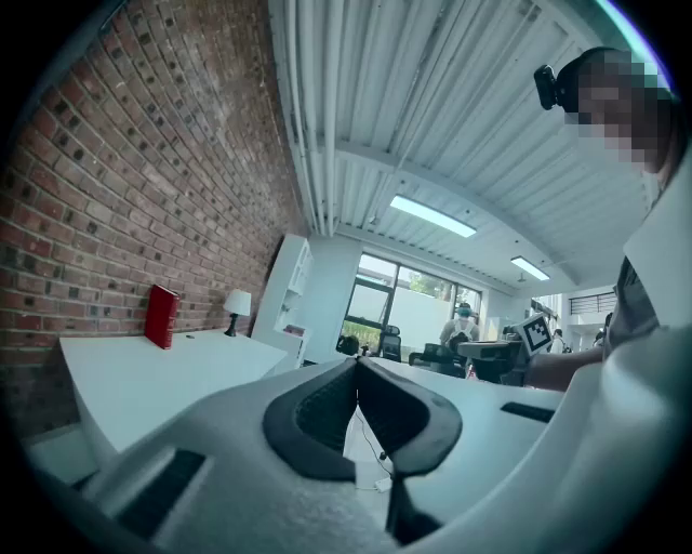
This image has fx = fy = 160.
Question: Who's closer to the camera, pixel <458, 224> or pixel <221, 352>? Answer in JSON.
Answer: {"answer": "pixel <221, 352>"}

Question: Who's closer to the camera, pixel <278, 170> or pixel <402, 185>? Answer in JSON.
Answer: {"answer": "pixel <278, 170>"}

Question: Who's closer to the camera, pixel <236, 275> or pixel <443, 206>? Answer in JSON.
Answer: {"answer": "pixel <236, 275>"}

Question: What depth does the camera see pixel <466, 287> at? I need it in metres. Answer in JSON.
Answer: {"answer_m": 3.91}

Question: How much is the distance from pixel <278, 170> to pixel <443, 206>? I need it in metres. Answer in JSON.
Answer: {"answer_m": 2.16}

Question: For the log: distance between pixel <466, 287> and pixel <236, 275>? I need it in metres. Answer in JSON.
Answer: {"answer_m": 4.93}

